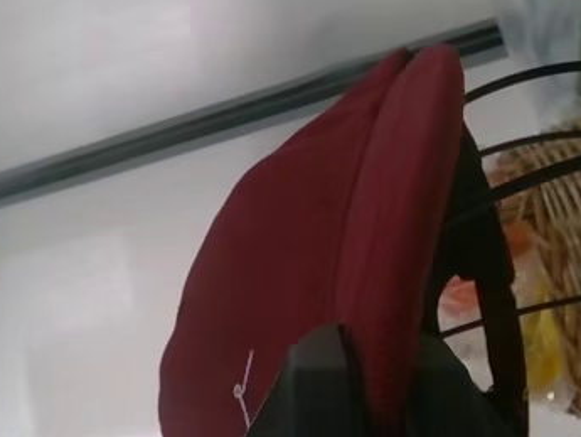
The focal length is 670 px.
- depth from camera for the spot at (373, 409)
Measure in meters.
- 0.072 m.
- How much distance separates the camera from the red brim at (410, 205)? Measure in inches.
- 3.4 in.
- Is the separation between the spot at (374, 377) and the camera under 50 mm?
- No.
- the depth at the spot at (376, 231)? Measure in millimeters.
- 92 mm.
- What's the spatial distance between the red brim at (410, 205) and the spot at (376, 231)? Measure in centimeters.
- 0.7 cm.
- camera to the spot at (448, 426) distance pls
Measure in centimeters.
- 6.7 cm.
